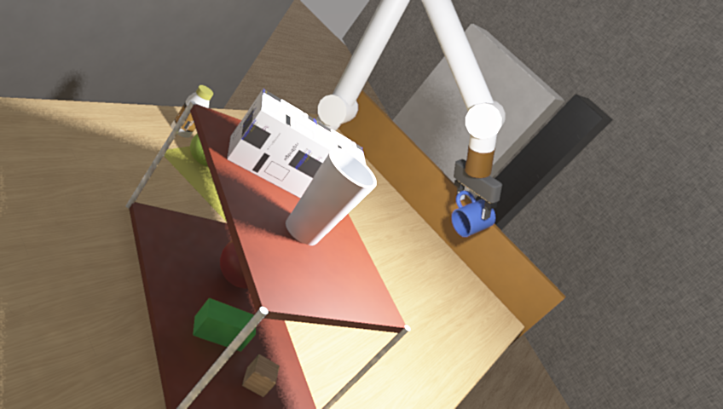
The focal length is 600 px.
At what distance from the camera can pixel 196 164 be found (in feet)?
3.739

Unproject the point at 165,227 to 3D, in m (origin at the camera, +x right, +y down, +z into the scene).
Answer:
(-0.306, 0.035, 0.933)

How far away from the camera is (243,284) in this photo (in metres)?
0.904

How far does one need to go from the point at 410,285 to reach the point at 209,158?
668 mm

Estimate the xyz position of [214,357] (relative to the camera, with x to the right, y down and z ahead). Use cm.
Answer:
(-19.7, 20.6, 80.1)

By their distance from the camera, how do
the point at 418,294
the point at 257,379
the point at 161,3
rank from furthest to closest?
the point at 161,3, the point at 418,294, the point at 257,379

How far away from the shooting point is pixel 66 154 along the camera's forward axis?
932 mm

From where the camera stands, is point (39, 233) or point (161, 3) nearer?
point (39, 233)

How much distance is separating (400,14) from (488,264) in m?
0.673

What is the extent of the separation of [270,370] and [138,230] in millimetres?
294

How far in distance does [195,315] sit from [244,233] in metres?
0.209

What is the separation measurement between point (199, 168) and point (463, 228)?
27.05 inches

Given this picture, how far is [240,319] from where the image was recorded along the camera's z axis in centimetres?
82.3

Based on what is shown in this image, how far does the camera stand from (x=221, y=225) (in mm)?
1026

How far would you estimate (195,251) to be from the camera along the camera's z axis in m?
0.934

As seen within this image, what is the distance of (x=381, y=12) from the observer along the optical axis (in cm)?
139.7

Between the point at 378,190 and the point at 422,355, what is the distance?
567 millimetres

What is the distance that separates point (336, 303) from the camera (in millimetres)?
702

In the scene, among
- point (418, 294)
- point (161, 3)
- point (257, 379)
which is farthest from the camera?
point (161, 3)

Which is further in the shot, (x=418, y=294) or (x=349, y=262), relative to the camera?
(x=418, y=294)

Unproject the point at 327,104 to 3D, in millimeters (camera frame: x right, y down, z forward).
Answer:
(-84, -250, 1486)

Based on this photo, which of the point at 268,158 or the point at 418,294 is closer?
the point at 268,158

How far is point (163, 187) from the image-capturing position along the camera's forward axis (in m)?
1.025
